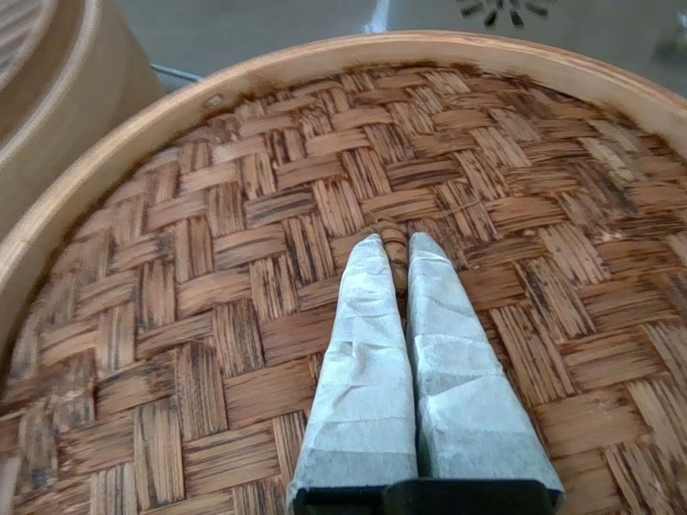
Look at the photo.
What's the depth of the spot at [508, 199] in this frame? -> Approximately 5.8 inches
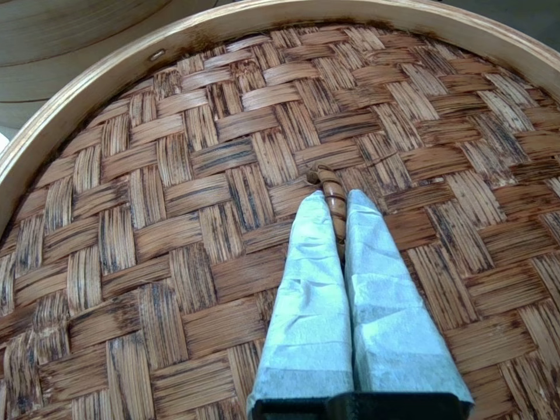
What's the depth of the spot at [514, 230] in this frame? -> Approximately 4.9 inches
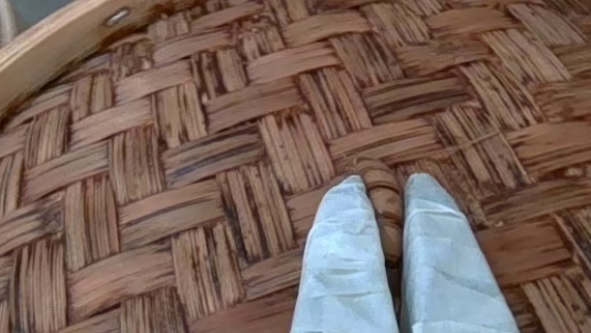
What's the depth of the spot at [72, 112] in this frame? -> Approximately 7.9 inches
